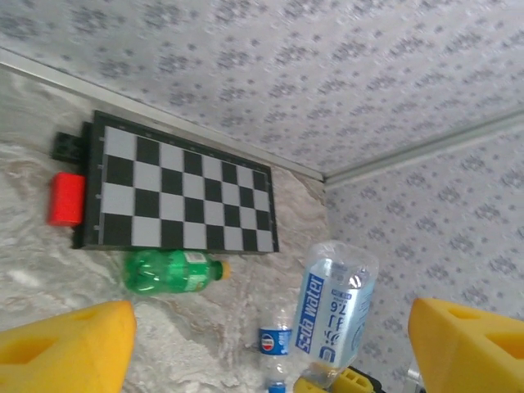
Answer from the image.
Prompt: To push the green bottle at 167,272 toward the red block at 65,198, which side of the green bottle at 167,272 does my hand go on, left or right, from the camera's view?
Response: Right

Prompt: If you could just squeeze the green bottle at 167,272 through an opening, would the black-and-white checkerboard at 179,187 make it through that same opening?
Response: No

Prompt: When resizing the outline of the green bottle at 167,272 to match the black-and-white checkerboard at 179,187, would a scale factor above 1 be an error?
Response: No

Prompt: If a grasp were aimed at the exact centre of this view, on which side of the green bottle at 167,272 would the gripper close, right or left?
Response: Right

